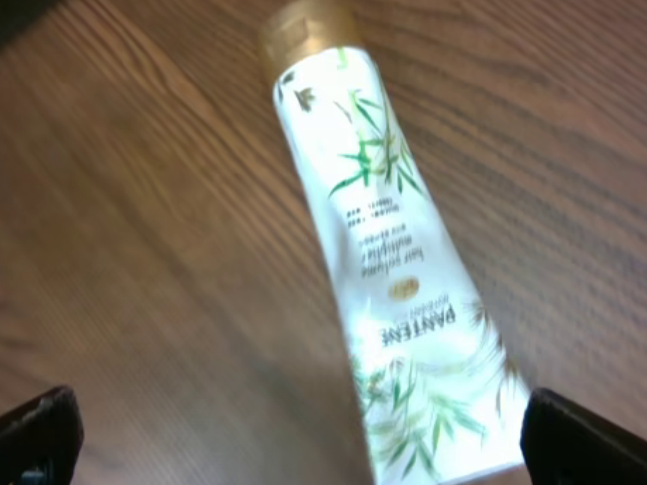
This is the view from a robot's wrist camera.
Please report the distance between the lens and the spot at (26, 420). 7.5 centimetres
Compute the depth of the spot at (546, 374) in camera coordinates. 20.3 centimetres
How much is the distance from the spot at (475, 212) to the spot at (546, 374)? 7.8 centimetres
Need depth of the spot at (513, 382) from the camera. 19.0 centimetres
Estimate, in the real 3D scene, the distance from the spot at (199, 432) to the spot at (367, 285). 11.3 centimetres
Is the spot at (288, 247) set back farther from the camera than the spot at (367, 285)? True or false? True
